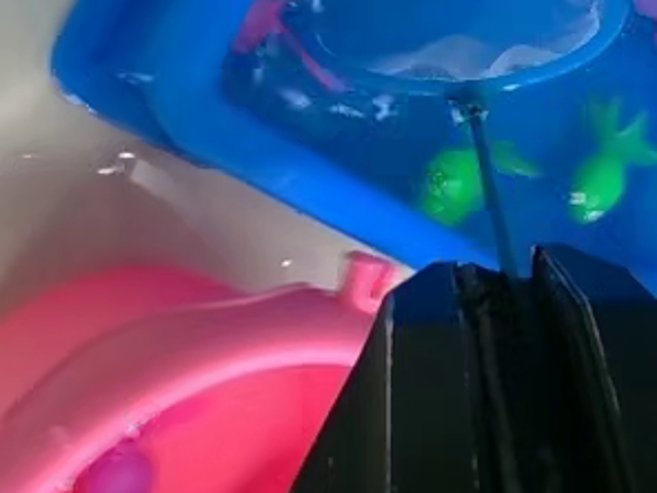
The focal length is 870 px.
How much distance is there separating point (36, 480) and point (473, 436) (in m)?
0.081

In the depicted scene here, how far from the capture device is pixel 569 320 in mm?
71

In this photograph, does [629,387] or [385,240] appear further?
[385,240]

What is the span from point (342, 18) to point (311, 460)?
0.495ft

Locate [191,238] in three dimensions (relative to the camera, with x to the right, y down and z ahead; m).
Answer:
(-0.032, -0.002, 0.213)

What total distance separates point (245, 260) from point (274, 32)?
5.6 centimetres

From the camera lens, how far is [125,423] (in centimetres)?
12.7

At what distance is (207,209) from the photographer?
212mm

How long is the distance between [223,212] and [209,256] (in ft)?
0.037

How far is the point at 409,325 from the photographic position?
0.235 feet

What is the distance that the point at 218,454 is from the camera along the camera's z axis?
20.4 cm

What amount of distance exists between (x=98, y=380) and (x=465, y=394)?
83 mm

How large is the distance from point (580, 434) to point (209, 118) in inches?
3.52

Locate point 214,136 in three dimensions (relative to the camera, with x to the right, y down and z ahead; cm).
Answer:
(-1.7, -1.7, 13.9)

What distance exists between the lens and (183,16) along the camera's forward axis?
0.136 meters

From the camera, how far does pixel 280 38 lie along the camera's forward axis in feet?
0.655

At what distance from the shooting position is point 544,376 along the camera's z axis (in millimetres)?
72

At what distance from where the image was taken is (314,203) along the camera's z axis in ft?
0.489

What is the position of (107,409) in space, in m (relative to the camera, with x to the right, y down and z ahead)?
(-0.031, 0.023, 0.127)
